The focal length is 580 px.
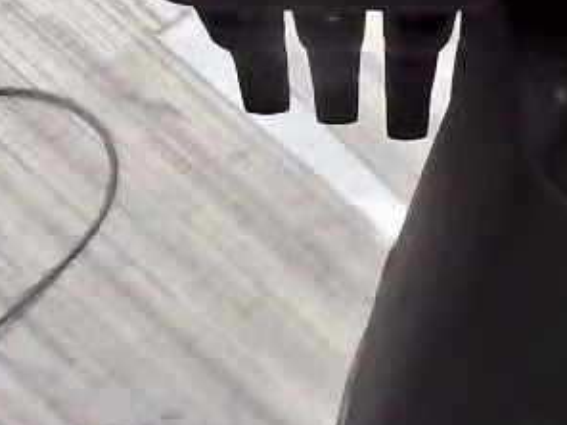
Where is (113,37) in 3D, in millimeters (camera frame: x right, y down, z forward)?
(-203, -216, 750)

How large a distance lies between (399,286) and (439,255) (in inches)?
0.67

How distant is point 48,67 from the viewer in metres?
0.734

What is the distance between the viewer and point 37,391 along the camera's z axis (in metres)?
0.636

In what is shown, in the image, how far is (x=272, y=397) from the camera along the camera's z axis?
0.641 m

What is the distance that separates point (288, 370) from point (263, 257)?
0.127m

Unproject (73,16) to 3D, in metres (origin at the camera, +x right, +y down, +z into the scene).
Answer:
(-0.251, -0.242, 0.755)

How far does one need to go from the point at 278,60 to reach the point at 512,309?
7.1cm

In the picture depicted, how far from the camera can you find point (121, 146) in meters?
0.711

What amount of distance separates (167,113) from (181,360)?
285 mm

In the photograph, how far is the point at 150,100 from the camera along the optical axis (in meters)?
0.729

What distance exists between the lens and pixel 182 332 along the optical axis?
0.655 metres

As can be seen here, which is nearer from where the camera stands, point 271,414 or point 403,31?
point 403,31

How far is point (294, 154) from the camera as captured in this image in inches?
28.31

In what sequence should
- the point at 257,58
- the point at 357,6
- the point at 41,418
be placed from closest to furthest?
1. the point at 357,6
2. the point at 257,58
3. the point at 41,418

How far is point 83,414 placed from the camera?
2.072 feet

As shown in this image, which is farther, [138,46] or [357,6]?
[138,46]

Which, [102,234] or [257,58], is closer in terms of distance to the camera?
[257,58]

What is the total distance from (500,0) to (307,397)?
23.87 inches

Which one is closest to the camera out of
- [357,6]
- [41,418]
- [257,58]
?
[357,6]

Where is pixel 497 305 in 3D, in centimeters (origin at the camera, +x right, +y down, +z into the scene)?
(3.8, 1.7, 9.9)

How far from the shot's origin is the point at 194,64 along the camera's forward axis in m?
0.746
